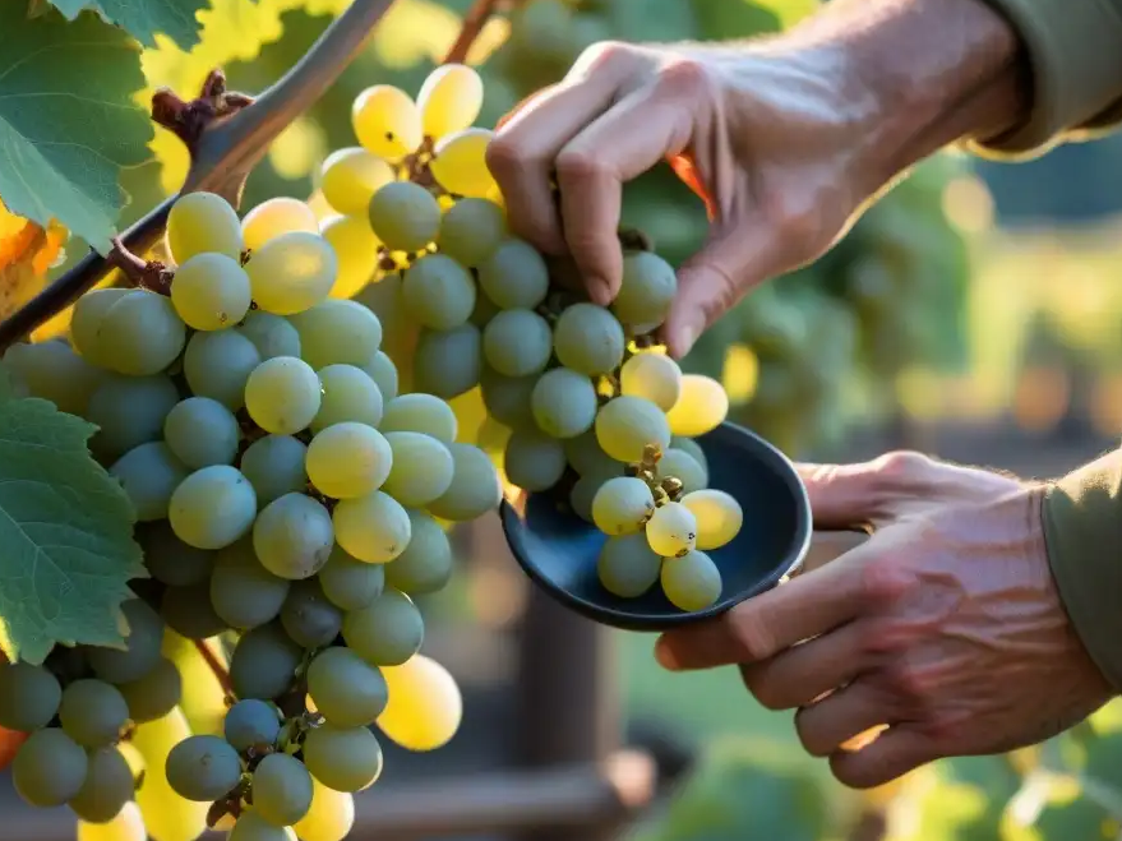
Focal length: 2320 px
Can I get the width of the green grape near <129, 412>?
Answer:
17 mm
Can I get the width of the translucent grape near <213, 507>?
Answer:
20 mm
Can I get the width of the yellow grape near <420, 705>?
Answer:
19 mm
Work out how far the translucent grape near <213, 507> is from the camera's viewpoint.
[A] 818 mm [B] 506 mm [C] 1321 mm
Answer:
B
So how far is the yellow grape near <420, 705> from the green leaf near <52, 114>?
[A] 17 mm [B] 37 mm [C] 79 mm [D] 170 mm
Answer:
D
